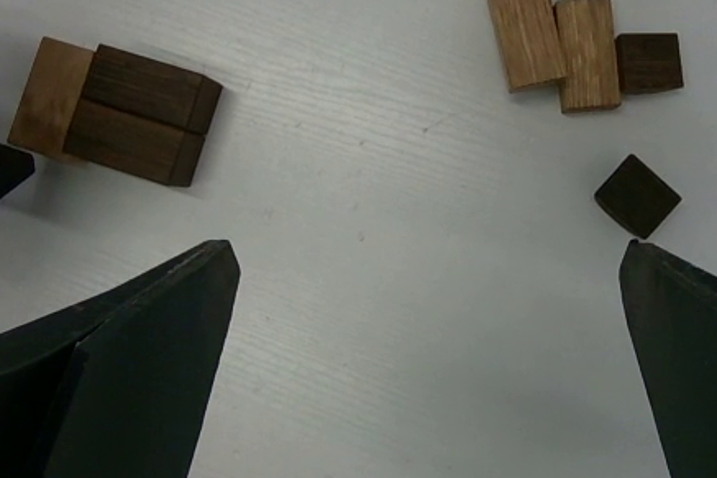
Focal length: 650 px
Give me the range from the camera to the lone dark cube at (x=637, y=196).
33.4 centimeters.

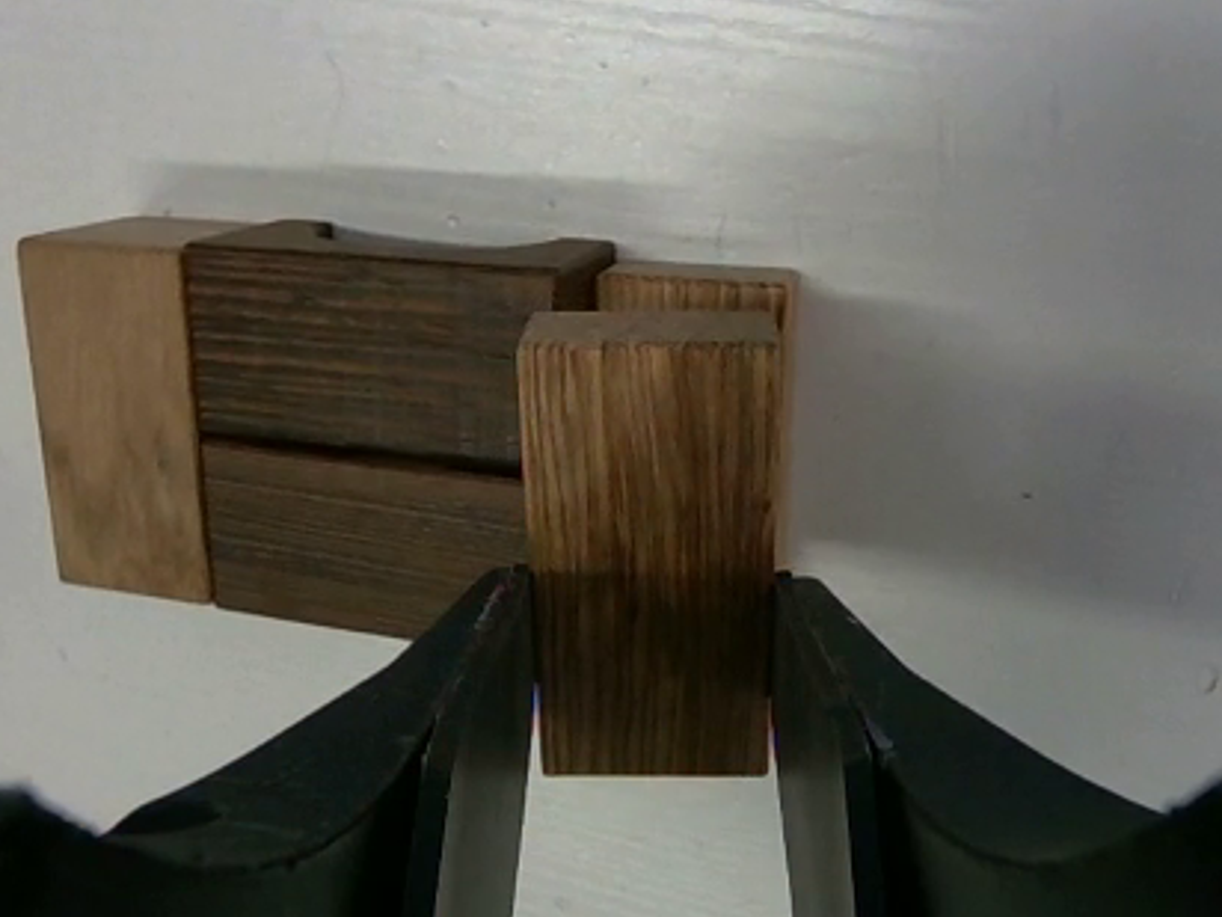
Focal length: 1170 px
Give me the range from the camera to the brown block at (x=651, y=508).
14.1 centimeters.

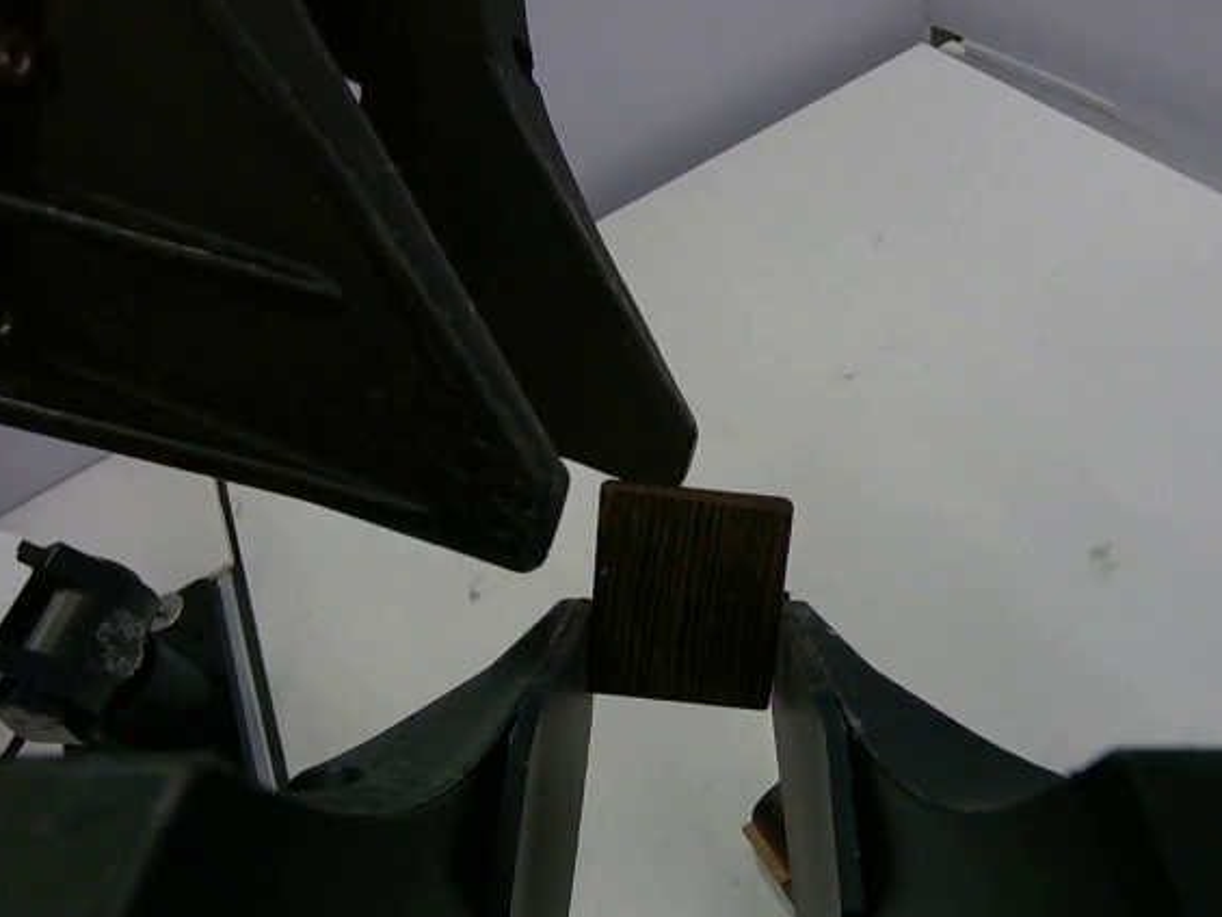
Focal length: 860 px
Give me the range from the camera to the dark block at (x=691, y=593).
13.1 centimeters.

